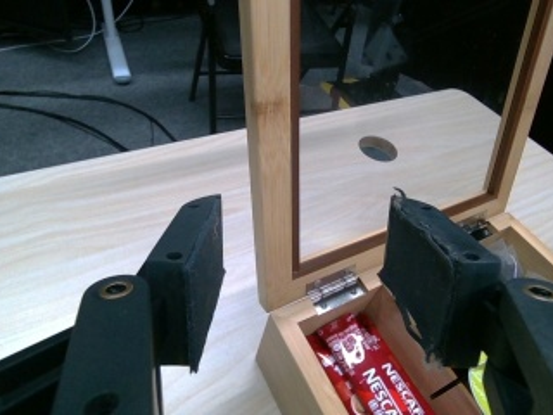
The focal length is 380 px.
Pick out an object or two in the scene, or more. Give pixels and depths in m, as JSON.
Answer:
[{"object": "upright lid", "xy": [272, 146], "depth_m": 0.178}]

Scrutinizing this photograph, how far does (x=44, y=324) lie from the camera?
10.48 inches

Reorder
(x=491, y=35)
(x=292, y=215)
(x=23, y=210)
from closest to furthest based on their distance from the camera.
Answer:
(x=292, y=215) < (x=491, y=35) < (x=23, y=210)

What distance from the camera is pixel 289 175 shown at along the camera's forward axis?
190 millimetres

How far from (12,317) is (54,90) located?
145.0 cm

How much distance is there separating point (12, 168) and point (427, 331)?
1.377 meters

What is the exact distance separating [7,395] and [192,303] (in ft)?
0.106

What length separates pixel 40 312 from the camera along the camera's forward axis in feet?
0.892

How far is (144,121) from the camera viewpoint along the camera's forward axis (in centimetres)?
140.2

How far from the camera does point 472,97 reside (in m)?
0.251

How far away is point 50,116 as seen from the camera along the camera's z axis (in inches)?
52.52

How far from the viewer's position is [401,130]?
0.230 m

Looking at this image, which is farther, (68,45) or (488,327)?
(68,45)

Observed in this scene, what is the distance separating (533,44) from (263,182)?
0.208 m

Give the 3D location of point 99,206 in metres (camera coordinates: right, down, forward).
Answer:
(-0.163, -0.001, 0.343)

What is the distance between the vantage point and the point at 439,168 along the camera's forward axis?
0.264m

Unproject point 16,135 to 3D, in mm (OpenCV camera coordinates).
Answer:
(-874, -241, 1246)
